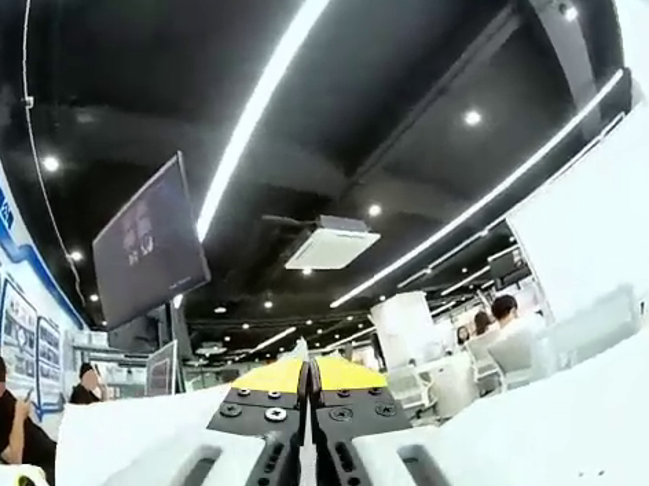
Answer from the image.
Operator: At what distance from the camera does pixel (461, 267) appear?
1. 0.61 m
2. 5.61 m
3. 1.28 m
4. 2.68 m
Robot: 2.
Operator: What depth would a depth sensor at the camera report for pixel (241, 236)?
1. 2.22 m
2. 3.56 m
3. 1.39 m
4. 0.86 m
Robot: 2.
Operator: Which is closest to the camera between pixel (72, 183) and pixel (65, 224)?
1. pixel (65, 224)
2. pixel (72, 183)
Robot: 2.
